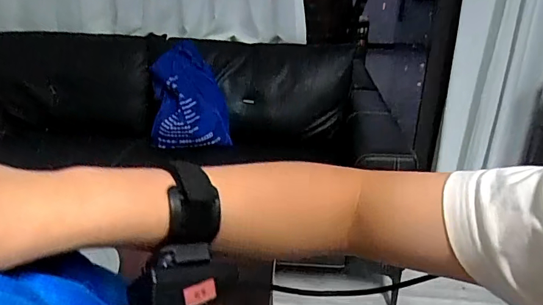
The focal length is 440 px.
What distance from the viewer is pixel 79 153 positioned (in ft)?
6.444

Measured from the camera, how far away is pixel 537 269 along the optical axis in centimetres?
26.0

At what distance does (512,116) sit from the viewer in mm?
2018

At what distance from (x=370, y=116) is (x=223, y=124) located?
661 millimetres

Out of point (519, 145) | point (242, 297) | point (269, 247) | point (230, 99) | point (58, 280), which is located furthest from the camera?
point (519, 145)

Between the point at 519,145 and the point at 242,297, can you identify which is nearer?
the point at 242,297

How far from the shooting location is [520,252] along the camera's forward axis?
0.263 m

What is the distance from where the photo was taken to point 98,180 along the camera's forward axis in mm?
267

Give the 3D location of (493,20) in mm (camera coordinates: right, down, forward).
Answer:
(916, -544, 1804)

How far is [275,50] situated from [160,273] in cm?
157.9

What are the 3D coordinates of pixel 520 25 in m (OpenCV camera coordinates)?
(1.053, -0.536, 1.856)

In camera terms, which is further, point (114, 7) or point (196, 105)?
point (114, 7)

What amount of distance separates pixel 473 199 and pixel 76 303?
0.263 metres

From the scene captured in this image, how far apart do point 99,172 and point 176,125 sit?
4.371 ft

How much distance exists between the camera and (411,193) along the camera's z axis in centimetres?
32.7

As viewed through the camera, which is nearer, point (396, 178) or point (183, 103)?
point (396, 178)

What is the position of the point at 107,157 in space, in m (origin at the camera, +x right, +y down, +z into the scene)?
(-0.734, 0.020, 1.956)

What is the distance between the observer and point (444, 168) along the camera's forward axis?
6.858 ft

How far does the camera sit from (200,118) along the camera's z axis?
160.6 cm

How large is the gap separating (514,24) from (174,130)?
1.472m

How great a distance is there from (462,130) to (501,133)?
200 mm

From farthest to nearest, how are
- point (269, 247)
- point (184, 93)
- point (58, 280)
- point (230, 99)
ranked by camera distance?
point (230, 99), point (184, 93), point (269, 247), point (58, 280)

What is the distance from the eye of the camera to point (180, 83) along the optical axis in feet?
5.087
